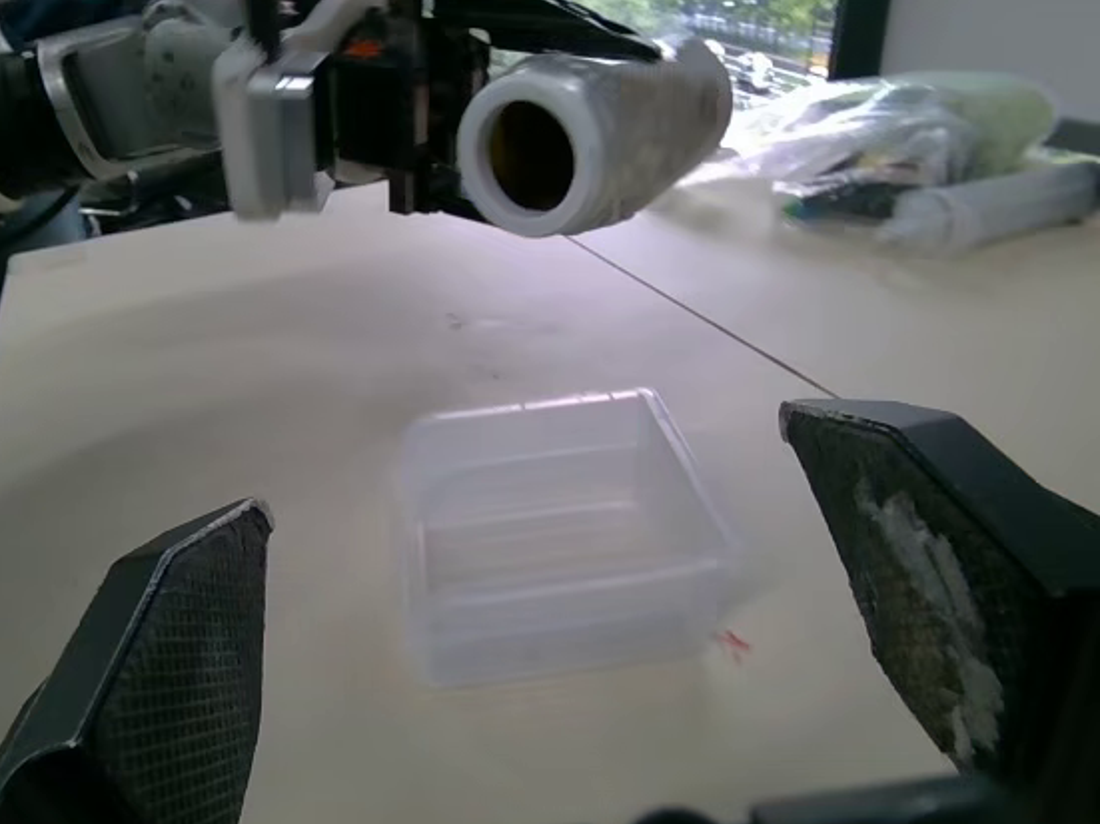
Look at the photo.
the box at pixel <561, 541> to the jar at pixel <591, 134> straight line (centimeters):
14.4
